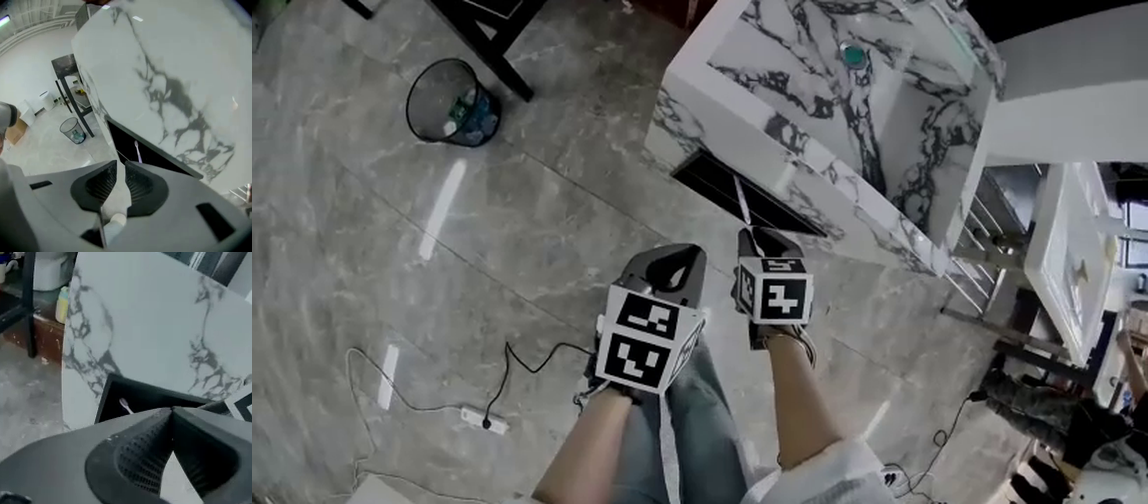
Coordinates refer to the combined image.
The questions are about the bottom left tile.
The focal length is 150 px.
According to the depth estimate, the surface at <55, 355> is 94 centimetres from the camera.
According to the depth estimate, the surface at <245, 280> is 48 centimetres from the camera.
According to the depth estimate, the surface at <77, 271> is 17 centimetres from the camera.
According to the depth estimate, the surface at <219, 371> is 25 centimetres from the camera.
